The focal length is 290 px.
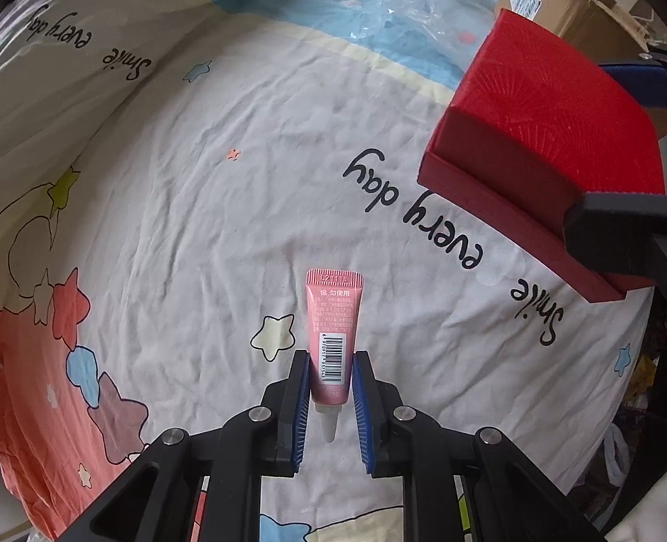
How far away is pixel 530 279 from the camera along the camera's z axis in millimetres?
165

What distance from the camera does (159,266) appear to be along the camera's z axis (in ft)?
0.594

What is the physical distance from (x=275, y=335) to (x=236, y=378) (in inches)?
1.54

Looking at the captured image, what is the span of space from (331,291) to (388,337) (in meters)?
0.064

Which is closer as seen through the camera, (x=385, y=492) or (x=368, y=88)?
(x=385, y=492)

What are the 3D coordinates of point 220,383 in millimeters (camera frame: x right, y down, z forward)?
(-74, 72, 166)

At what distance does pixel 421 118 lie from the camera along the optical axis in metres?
0.188

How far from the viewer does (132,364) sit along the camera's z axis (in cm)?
17.0

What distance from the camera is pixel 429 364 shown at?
161 mm

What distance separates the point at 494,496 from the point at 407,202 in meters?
0.166

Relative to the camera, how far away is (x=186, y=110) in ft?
0.661

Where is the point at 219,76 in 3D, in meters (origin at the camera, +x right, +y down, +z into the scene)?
(-0.104, -0.182, 0.205)

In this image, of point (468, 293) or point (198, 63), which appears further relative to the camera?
point (198, 63)

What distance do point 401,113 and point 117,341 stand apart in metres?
0.280

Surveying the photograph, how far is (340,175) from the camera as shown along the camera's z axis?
0.599 ft

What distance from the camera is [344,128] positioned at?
188 mm

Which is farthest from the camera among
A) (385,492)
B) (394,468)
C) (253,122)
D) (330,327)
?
(253,122)

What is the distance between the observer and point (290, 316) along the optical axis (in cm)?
17.1

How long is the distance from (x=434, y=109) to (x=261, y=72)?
150 millimetres

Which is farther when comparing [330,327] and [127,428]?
[127,428]

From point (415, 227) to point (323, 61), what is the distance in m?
0.169

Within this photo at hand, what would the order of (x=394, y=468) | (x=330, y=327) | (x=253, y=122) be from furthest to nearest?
1. (x=253, y=122)
2. (x=330, y=327)
3. (x=394, y=468)

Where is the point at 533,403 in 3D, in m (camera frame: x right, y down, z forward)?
(0.143, 0.091, 0.151)
